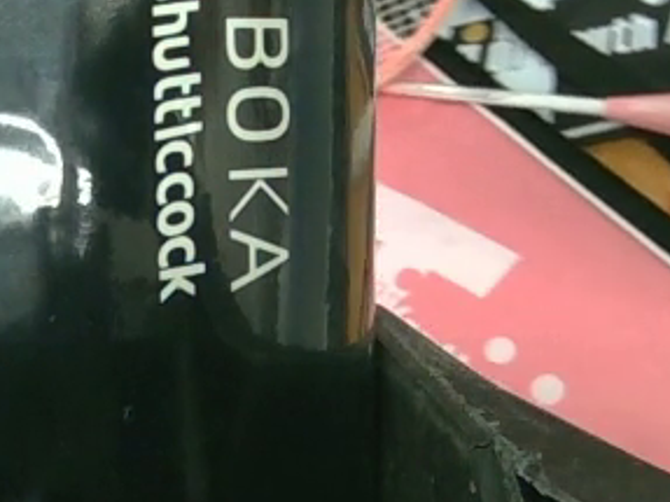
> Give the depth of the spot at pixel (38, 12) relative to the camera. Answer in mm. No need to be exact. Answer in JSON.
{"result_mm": 91}
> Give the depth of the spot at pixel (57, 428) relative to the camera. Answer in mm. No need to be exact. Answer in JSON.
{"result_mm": 96}
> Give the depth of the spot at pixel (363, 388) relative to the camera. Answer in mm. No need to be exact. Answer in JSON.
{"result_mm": 119}
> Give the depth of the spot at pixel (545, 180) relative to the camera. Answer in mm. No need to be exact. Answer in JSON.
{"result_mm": 460}
